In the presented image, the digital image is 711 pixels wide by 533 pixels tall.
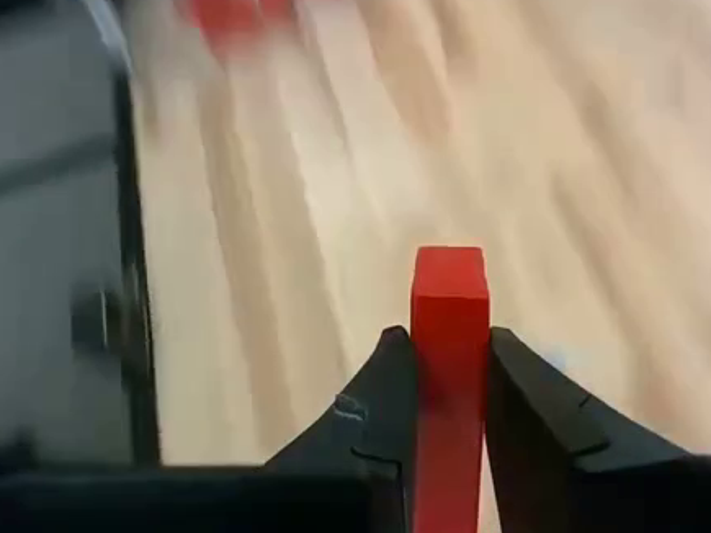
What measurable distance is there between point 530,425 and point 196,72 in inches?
21.83

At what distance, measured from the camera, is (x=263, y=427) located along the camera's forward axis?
1.219 feet

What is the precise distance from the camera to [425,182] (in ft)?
1.39

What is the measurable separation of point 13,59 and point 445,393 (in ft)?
2.33

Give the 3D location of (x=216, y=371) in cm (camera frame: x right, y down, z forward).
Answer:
(-10.0, 7.7, 39.9)

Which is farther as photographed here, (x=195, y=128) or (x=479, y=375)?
(x=195, y=128)

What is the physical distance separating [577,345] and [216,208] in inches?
12.20

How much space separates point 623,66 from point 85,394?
50.1 cm

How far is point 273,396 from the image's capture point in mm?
379

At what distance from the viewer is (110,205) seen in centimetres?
49.3

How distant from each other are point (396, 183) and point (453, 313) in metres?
0.34

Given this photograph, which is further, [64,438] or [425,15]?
[425,15]

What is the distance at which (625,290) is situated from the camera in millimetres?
347

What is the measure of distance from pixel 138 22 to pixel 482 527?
0.61 meters

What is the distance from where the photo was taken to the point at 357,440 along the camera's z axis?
0.06 metres

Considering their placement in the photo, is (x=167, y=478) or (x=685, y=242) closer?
(x=167, y=478)

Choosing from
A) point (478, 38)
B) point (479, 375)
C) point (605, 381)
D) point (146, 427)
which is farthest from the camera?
point (478, 38)

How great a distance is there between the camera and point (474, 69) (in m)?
0.46

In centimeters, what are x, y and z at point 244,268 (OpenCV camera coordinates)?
(-8.7, 0.2, 43.1)

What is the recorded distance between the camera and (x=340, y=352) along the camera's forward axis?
0.38 metres

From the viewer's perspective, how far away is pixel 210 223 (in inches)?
18.09

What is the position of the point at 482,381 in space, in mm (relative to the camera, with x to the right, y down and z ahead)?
(23, 21, 94)

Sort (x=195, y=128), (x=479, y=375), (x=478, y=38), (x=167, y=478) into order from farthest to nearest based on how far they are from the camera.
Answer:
(x=195, y=128) > (x=478, y=38) > (x=479, y=375) > (x=167, y=478)
